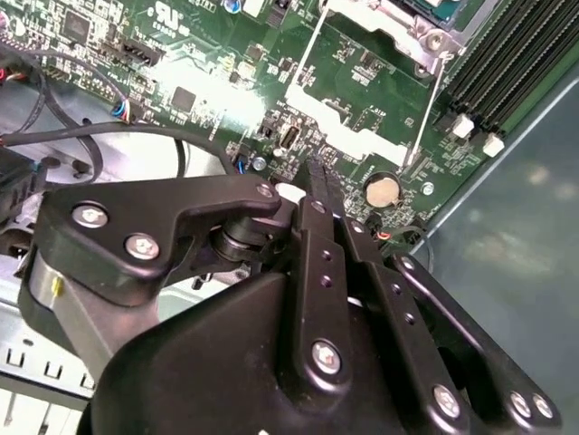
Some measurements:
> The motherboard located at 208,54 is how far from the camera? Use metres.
Somewhere near 0.178m.
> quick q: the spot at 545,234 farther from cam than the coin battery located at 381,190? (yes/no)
no
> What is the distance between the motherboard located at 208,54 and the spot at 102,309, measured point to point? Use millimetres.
They're about 149mm apart.
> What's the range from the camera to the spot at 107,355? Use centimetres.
Maybe 6.0cm.
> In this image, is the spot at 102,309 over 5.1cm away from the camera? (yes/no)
yes
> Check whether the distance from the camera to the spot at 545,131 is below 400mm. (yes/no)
yes
